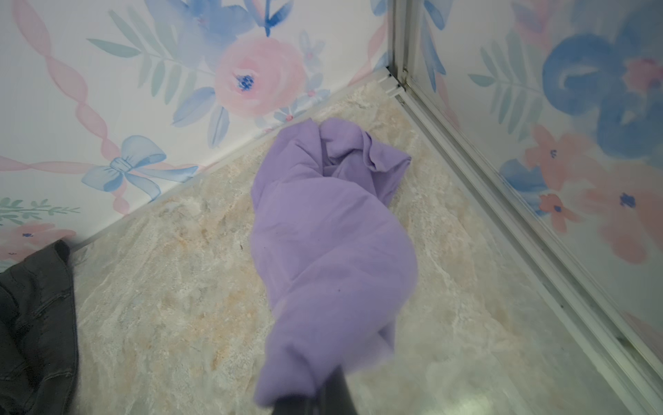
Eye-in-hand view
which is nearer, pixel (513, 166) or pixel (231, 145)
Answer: pixel (513, 166)
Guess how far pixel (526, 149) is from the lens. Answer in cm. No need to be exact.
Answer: 27 cm
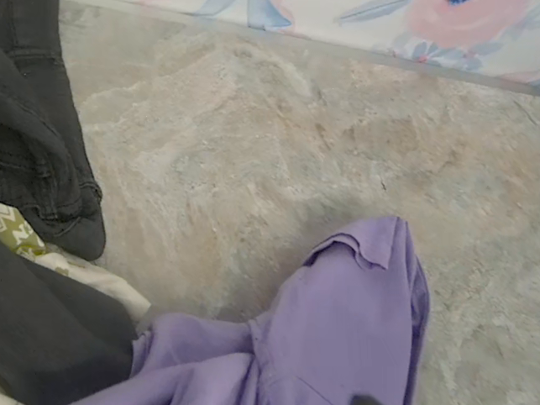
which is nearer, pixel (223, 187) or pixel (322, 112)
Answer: pixel (223, 187)
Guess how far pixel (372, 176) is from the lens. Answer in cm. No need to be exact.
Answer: 65 cm
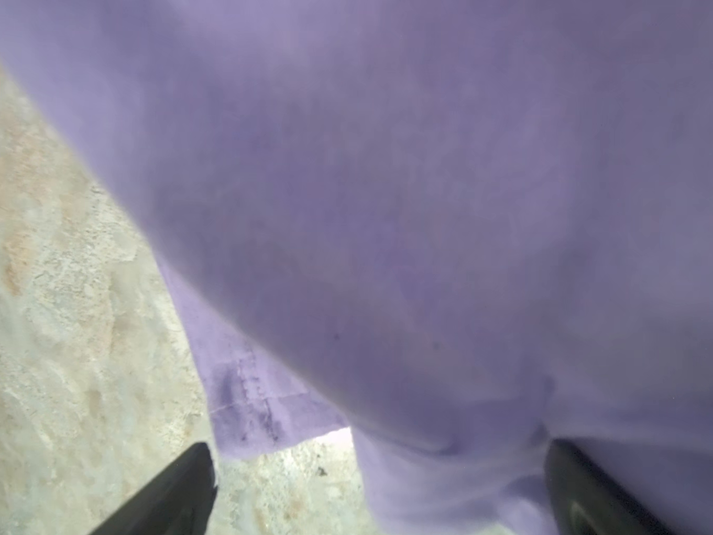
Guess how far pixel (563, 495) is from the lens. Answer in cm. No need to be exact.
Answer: 8 cm
